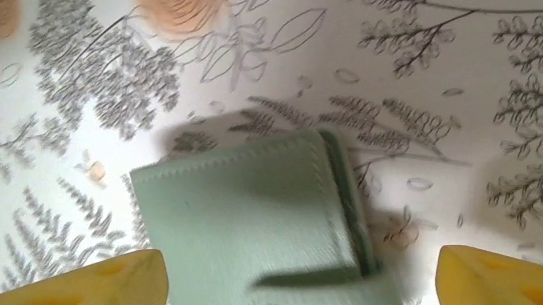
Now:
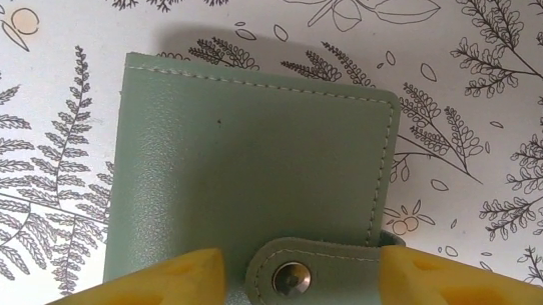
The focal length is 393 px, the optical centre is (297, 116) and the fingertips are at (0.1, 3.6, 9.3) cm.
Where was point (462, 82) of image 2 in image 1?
[386, 67]
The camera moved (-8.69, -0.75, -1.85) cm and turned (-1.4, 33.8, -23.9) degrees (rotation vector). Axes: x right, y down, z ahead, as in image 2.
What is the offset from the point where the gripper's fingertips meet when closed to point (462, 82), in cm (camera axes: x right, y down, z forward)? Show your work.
Same point in image 1: (386, 67)
Lens distortion: small
Corrected for the turn = (386, 67) rotated by (1.4, -33.8, 23.9) degrees = (169, 47)
Disparity in x = 169 - 462 = -293 px
Pixels from centre = 169 - 297 = -128 px
Depth = (focal length * move right - pixels from centre * move ahead) / disparity = (393 * (-8.69) - (-128) * (-1.85)) / (-293) = (-3415.17 - 236.8) / (-293) = -3651.97 / (-293) = 12.5 cm
Right of the camera = (x - centre x) * depth / focal length = (462 - 297) * 12.5 / 393 = 5.2 cm
Down from the camera = (y - centre y) * depth / focal length = (82 - 116) * 12.5 / 393 = -1.1 cm
From the fingertips = (right, down, depth) - fingertips = (5.2, -1.1, 12.5) - (0.1, 3.6, 9.3) = (5.1, -4.7, 3.2) cm
Between the fingers? no
